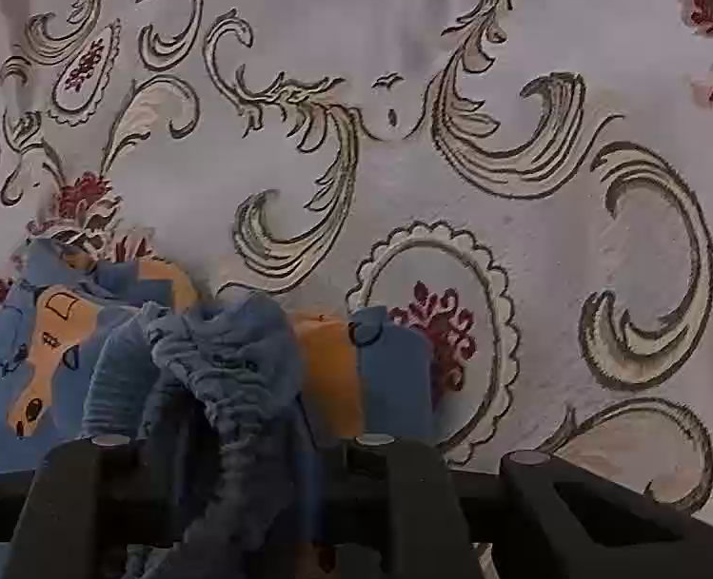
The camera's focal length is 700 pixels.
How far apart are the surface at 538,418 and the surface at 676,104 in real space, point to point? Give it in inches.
Around 4.2 inches.
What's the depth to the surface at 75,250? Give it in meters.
The camera is 0.354 meters from the surface at 75,250.
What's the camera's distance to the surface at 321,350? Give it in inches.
7.9 inches.
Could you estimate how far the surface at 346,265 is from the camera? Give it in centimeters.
The depth is 25.2 centimeters.
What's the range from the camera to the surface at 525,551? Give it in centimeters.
8.0 centimeters.
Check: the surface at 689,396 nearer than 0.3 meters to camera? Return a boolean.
True
